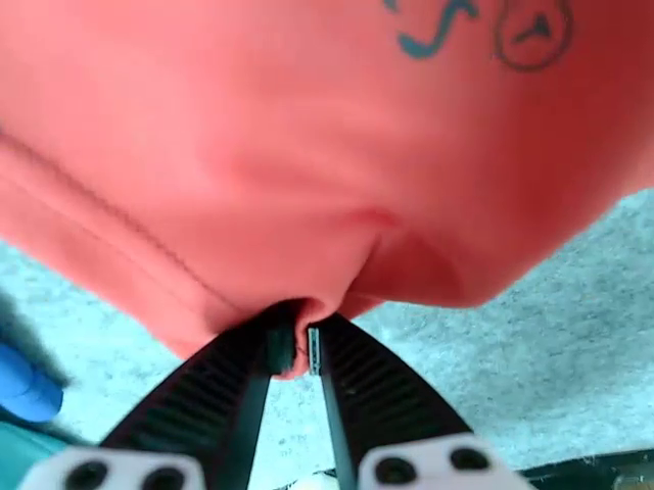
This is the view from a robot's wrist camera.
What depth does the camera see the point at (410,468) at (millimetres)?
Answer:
about 73 mm
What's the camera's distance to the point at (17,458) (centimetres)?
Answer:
about 16.2 cm
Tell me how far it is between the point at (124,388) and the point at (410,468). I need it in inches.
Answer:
about 4.6 in
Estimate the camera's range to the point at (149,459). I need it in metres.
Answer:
about 0.073 m
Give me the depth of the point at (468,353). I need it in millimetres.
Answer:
about 162 mm
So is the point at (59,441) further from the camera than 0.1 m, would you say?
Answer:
yes
